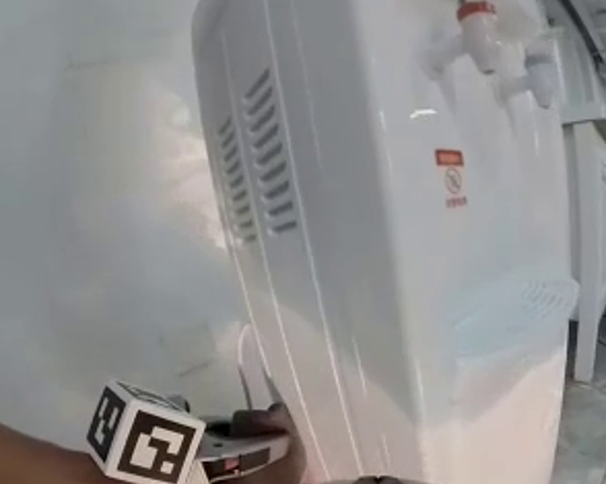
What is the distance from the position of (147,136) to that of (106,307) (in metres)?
0.302

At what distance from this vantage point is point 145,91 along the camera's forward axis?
57.3 cm

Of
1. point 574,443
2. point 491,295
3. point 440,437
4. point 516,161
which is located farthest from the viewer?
point 574,443

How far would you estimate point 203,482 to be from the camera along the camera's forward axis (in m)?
0.225

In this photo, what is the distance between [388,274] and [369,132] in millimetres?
83

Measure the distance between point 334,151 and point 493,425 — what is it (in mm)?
247

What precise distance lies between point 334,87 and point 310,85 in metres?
0.024

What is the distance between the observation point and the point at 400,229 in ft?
0.570

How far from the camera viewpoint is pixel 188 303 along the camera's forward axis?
58.4cm

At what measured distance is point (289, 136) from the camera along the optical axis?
0.772ft

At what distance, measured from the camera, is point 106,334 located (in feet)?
1.664

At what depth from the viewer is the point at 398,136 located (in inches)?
7.19

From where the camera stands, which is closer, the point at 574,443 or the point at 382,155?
the point at 382,155

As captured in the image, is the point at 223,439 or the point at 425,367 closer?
the point at 425,367

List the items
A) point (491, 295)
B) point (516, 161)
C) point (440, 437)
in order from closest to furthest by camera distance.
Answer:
1. point (440, 437)
2. point (491, 295)
3. point (516, 161)

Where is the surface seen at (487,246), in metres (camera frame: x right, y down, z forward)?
(0.147, -0.003, 0.225)

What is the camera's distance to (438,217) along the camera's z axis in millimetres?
194

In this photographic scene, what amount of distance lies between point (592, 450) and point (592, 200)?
0.622 m

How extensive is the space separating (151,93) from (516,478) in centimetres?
81.9

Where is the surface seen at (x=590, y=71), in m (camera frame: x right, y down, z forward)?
(3.250, -2.399, 2.731)

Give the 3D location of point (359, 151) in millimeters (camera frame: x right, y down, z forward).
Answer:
(32, -55, 186)

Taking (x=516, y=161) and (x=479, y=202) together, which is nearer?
(x=479, y=202)

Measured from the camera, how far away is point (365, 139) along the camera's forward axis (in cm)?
18.1
